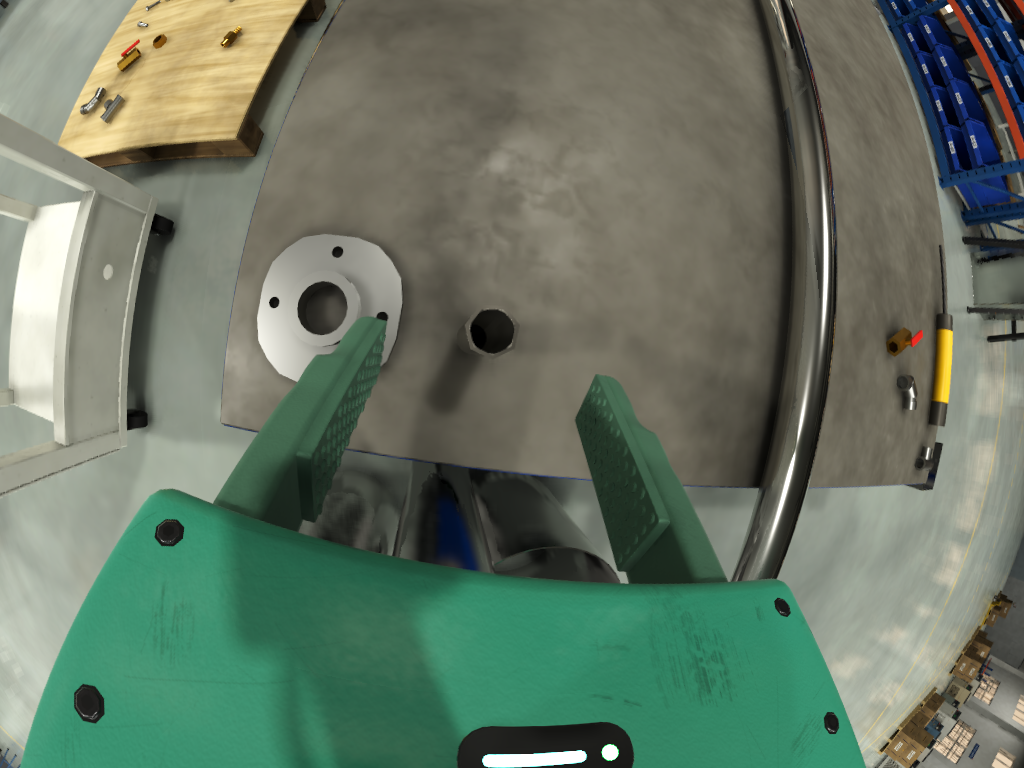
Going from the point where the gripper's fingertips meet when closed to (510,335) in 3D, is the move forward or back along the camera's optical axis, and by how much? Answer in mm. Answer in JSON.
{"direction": "forward", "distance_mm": 113}

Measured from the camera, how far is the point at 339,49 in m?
0.328

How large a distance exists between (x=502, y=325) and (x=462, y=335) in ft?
0.098

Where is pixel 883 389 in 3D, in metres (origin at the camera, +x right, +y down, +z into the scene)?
(0.726, 0.011, 0.535)

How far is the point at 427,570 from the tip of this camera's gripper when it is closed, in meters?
0.105

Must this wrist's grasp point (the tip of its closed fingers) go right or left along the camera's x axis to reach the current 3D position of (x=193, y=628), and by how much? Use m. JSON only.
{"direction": "left", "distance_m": 0.024}

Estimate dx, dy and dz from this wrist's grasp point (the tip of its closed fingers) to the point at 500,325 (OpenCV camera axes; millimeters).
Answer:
(1, -37, 145)

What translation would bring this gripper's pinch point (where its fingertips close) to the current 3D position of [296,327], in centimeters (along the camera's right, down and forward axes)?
(-19.3, -4.7, 18.7)

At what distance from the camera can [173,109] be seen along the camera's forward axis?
54.0 cm

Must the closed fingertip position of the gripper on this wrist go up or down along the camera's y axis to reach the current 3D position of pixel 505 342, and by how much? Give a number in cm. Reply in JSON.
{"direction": "up", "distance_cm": 2.2}

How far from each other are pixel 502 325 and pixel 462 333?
0.098 feet

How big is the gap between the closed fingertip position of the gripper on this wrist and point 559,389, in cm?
27.2

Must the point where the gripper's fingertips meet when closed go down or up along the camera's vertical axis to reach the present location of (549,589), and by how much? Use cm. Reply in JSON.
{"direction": "down", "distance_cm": 3.3}

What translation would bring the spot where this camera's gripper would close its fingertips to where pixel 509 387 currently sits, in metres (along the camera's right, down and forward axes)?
(0.007, 0.010, 0.255)

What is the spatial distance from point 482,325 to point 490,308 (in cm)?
13.3

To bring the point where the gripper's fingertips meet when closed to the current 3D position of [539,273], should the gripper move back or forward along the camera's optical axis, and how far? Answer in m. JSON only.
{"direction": "forward", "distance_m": 0.251}

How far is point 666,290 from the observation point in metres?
0.424

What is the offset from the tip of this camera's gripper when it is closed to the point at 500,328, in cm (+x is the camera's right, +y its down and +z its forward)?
(0.0, -3.6, 15.1)

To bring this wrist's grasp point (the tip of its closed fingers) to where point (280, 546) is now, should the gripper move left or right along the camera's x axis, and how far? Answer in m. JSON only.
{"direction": "left", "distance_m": 0.019}

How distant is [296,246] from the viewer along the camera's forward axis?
1.109 ft
